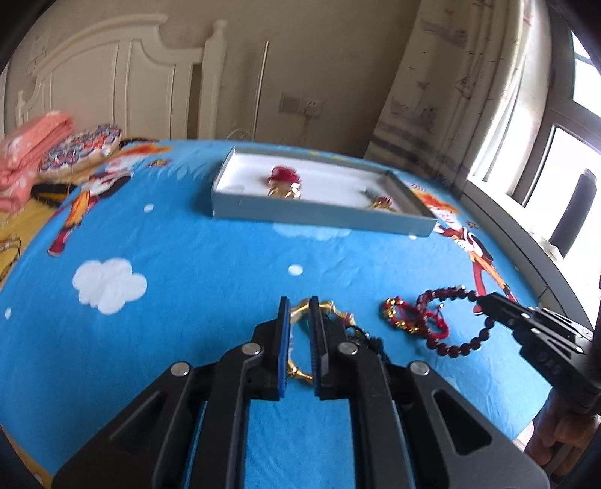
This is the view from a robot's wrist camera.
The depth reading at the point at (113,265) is 164 millimetres.
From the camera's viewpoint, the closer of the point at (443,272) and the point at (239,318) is the point at (239,318).
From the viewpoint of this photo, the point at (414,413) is 52 millimetres away.
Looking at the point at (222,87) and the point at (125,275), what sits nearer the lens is the point at (125,275).
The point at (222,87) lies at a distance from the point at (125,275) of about 921 millimetres.
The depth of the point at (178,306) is 155 millimetres.
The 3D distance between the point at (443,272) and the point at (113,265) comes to 364 millimetres.
